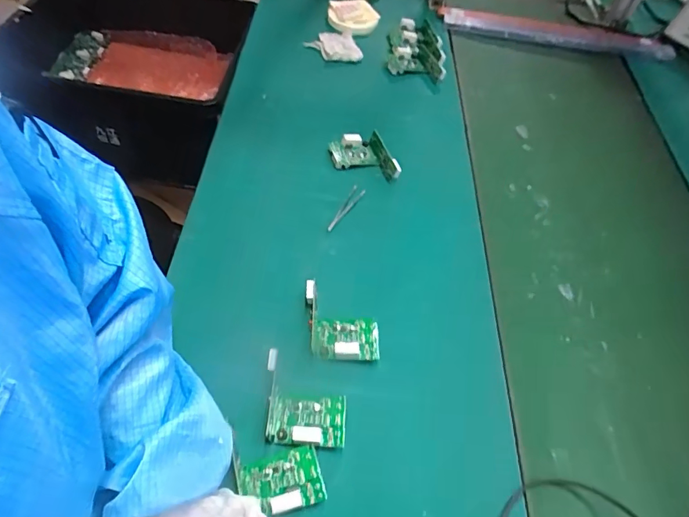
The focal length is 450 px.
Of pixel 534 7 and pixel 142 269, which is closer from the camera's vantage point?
pixel 142 269

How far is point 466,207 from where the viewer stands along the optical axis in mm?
676

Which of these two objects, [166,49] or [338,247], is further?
[166,49]

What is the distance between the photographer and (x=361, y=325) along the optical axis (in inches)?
22.60

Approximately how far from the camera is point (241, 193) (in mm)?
700

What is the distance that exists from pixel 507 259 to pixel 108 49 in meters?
1.258

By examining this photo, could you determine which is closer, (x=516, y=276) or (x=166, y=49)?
(x=516, y=276)

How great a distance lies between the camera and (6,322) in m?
0.210

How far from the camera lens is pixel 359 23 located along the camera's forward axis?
3.151 feet

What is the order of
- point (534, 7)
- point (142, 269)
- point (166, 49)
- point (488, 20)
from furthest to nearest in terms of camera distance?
point (166, 49) → point (534, 7) → point (488, 20) → point (142, 269)

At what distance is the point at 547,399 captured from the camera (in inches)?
22.27

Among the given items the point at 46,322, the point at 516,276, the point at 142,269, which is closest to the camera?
the point at 46,322

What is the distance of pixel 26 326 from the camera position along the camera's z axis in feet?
0.729

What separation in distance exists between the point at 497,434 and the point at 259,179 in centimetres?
48.8

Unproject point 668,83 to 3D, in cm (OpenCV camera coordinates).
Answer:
(65.2, -35.4, 96.1)

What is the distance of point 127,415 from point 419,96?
733 mm

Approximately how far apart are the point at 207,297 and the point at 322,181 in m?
0.266

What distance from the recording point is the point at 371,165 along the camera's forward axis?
753 millimetres

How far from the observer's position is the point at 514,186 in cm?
79.0

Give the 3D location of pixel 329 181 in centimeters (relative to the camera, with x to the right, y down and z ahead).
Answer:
(-2.5, -12.6, 73.8)

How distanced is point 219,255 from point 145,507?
378 mm

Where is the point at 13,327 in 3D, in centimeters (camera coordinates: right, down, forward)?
(-16.5, 3.5, 21.5)

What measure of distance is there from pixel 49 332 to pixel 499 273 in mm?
583
